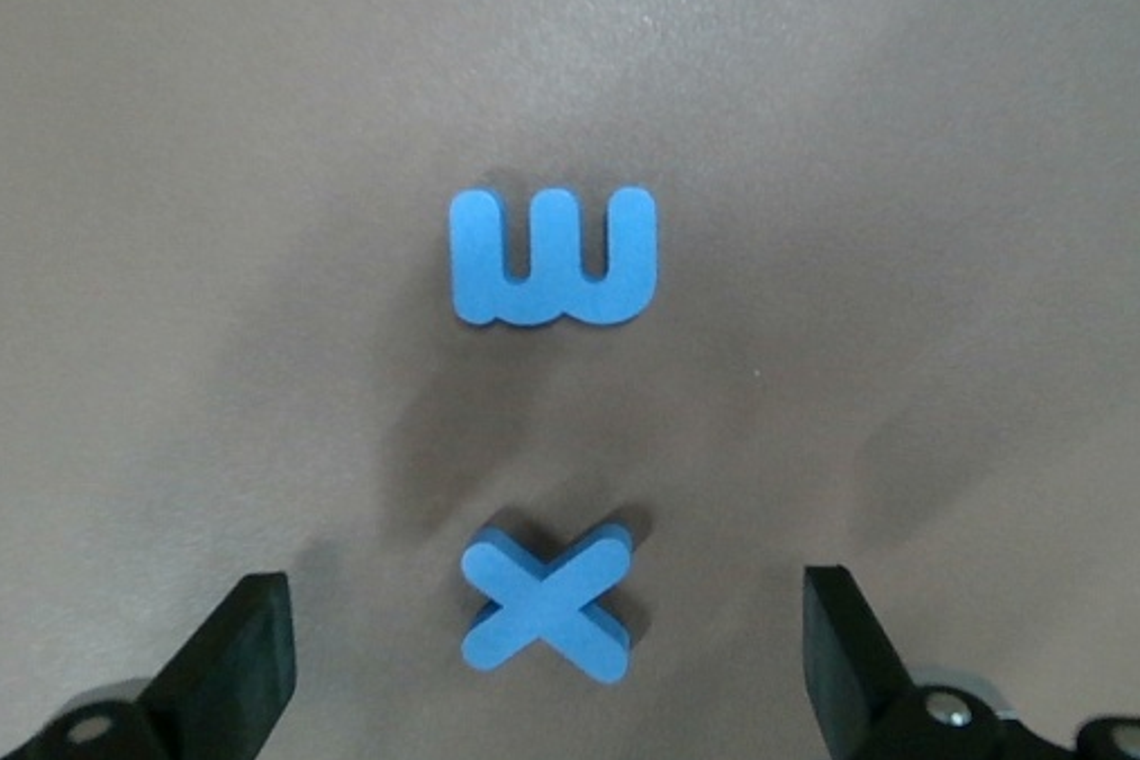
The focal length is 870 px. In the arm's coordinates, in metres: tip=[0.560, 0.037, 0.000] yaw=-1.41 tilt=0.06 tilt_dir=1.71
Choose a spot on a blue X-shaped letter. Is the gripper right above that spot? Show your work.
Blue X-shaped letter: pixel (547, 596)
Spot straight below the gripper: (550, 583)
Gap right in the picture ≈ 0.000 m
Gap up in the picture ≈ 0.000 m
Picture right, in the arm's axes = (cos(yaw), sin(yaw)) = (cos(-1.41), sin(-1.41)) = (0.160, -0.987)
Picture up, in the arm's axes = (-sin(yaw), cos(yaw)) = (0.987, 0.160)
Move = gap right * picture right + gap up * picture up = 0.000 * (0.160, -0.987) + 0.000 * (0.987, 0.160) = (0.000, 0.000) m
Goal = tip + move = (0.560, 0.037) + (0.000, 0.000) = (0.560, 0.037) m
Distance to move = sqrt(0.000^2 + 0.000^2) = 0.000 m
Lined up (within 0.02 m)? 0.000 < 0.02, so yes
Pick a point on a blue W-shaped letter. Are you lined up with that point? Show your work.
Blue W-shaped letter: pixel (552, 257)
Spot straight below the gripper: (550, 583)
Gap right in the picture ≈ 0.002 m
Gap up in the picture ≈ 0.062 m
Picture right, in the arm's axes = (cos(yaw), sin(yaw)) = (cos(-1.41), sin(-1.41)) = (0.160, -0.987)
Picture up, in the arm's axes = (-sin(yaw), cos(yaw)) = (0.987, 0.160)
Move = gap right * picture right + gap up * picture up = 0.002 * (0.160, -0.987) + 0.062 * (0.987, 0.160) = (0.062, 0.008) m
Goal = tip + move = (0.560, 0.037) + (0.062, 0.008) = (0.622, 0.045) m
Distance to move = sqrt(0.062^2 + 0.008^2) = 0.063 m
Lined up (within 0.02 m)? 0.063 >= 0.02, so no
